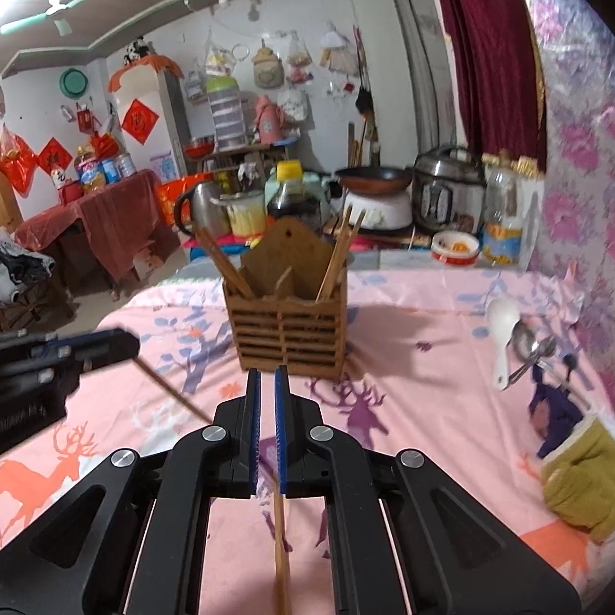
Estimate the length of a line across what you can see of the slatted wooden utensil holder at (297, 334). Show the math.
True span ≈ 13.3 cm
Edge pixels: (284, 275), (293, 374)
Span in pixels = √((293 - 284)² + (374 - 275)²) = 99 px
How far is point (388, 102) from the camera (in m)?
1.62
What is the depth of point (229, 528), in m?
0.21
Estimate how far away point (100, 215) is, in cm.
152.2
